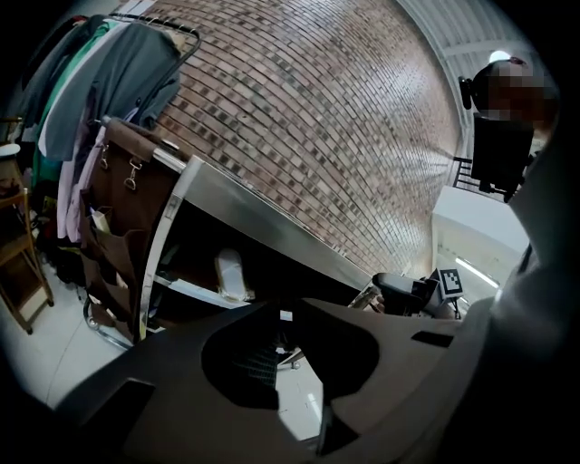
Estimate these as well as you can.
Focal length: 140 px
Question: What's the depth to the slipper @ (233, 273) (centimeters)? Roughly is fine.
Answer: It's 45 cm away.

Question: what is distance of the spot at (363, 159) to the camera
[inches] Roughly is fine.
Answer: It's about 34 in away.

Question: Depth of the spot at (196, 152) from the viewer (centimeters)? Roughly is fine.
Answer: 56 cm, roughly.

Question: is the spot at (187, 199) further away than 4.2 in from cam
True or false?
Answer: true

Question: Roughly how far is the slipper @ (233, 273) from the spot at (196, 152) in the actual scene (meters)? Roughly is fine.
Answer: Somewhere around 0.61 m.

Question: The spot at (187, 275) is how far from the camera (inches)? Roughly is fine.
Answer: It's roughly 13 in from the lens.

